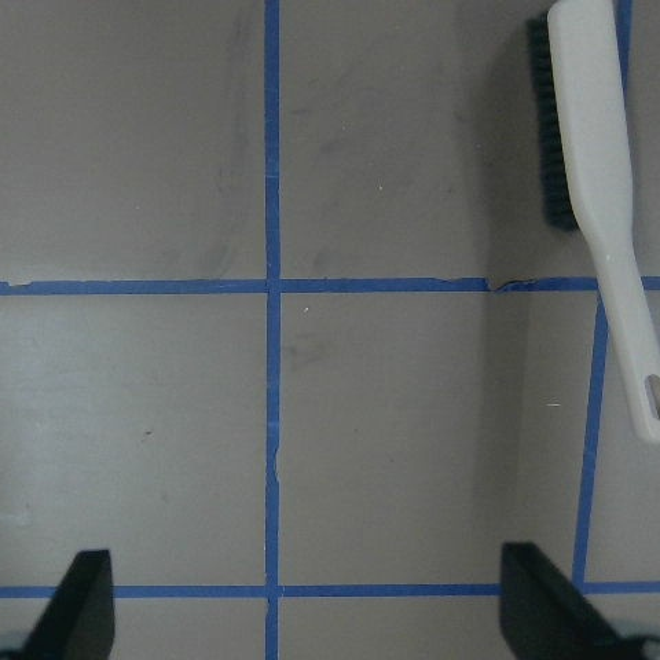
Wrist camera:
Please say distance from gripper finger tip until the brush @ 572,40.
36.8 cm

